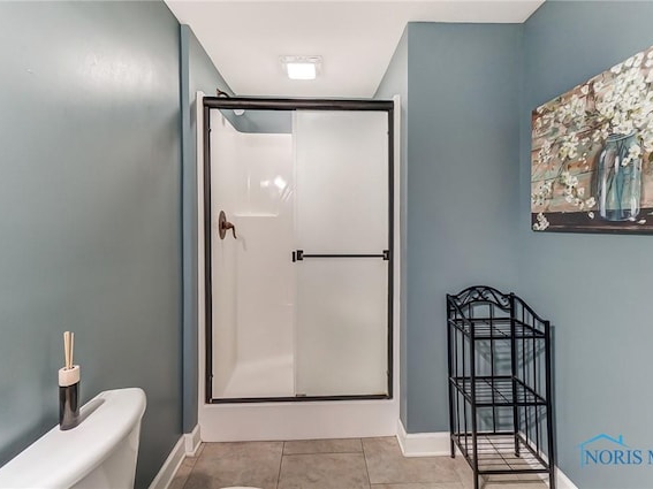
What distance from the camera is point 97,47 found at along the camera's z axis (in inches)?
49.1

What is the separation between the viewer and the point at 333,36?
2099mm

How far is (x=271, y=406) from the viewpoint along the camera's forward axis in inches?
85.1

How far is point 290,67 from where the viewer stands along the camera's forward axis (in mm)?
2429

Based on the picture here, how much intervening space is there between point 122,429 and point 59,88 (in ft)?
3.25

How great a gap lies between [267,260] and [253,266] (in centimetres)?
12

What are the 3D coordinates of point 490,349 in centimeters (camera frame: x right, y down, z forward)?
(90, 58, 196)

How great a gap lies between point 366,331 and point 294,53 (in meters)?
1.85

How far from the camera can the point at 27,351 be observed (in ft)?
3.15

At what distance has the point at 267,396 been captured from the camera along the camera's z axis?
7.29 ft

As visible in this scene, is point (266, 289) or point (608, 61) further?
point (266, 289)

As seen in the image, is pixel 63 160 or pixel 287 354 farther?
pixel 287 354

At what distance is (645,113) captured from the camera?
3.82ft

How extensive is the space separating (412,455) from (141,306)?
1.62 m

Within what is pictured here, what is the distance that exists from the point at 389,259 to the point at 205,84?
1.60m

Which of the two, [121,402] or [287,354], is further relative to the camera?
[287,354]

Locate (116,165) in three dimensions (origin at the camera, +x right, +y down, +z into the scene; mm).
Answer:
(-790, -300, 1367)

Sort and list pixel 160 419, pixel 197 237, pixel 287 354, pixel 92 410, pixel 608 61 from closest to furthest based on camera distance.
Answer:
pixel 92 410
pixel 608 61
pixel 160 419
pixel 197 237
pixel 287 354

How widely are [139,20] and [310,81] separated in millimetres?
1415

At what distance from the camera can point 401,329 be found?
6.86ft

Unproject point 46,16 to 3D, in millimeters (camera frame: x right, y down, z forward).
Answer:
(-789, -644, 1027)

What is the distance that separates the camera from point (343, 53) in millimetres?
2297

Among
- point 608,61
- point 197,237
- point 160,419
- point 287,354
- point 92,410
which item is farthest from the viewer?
point 287,354
